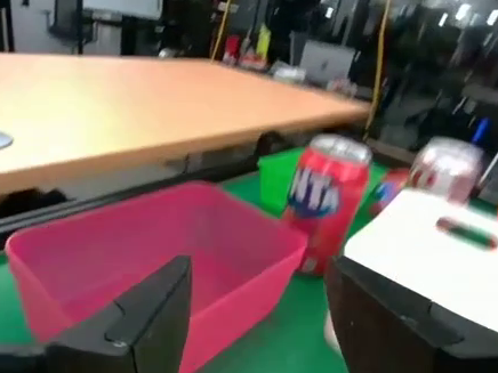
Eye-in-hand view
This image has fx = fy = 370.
Measured end to end, the red soda can at (331, 175) is approximately 129 millimeters.
The depth of the pink tray is 275 millimeters.
Taking depth into account, the red soda can at (331, 175) and the pink tray at (80, 257) are 210 millimeters apart.
In reality, the red soda can at (331, 175) is 60 millimeters wide.
